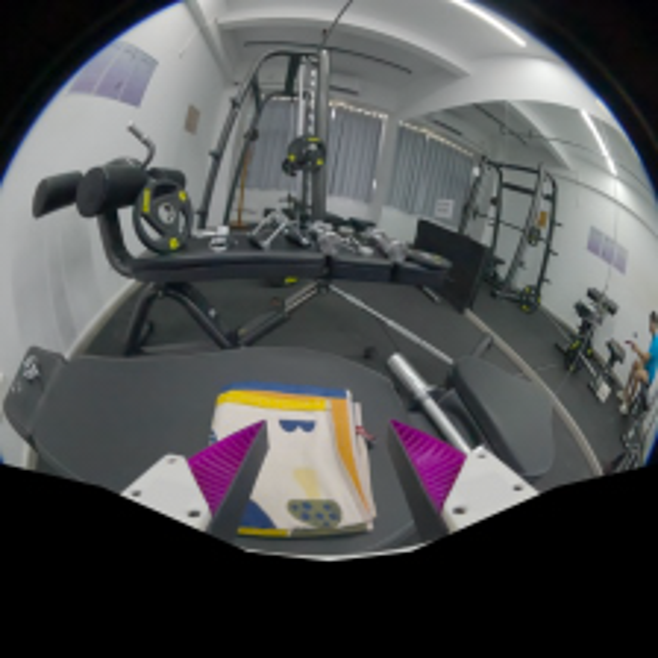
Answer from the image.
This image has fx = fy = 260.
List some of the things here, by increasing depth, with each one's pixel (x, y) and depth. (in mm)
1. folded patterned towel: [312, 480], 237 mm
2. black padded seat: [515, 418], 399 mm
3. black weight plate: [163, 204], 619 mm
4. black weight bench: [186, 265], 647 mm
5. black padded seat: [195, 262], 653 mm
6. black padded seat: [345, 265], 823 mm
7. chrome dumbbell: [395, 251], 861 mm
8. black padded seat: [403, 274], 881 mm
9. grey window blind: [353, 136], 3711 mm
10. grey window blind: [427, 171], 4313 mm

